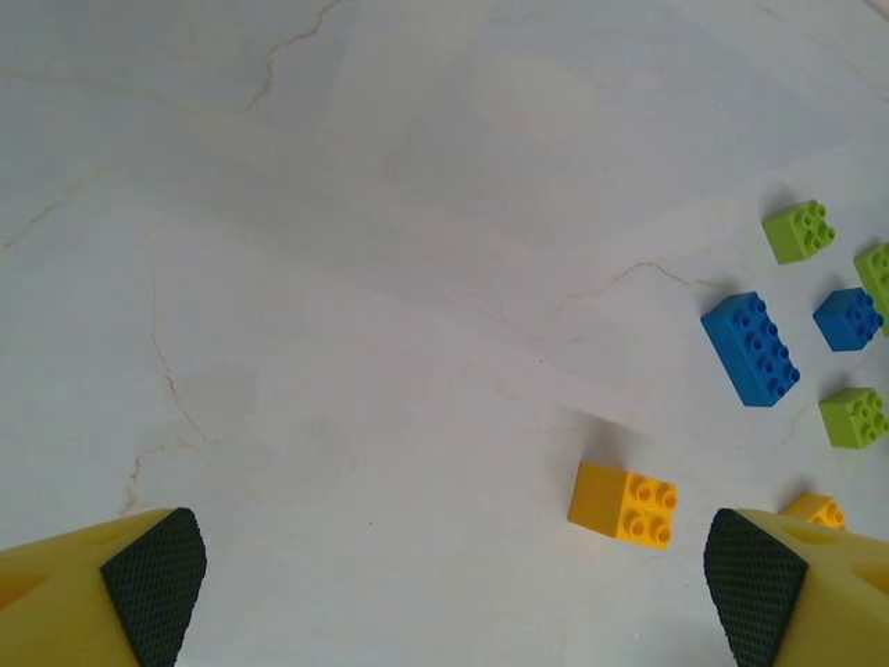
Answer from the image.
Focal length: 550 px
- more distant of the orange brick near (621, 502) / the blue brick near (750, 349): the blue brick
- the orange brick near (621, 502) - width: 31 mm
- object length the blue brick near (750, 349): 68 mm
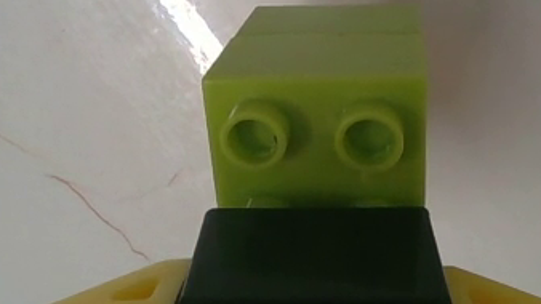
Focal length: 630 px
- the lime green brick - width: 31 mm
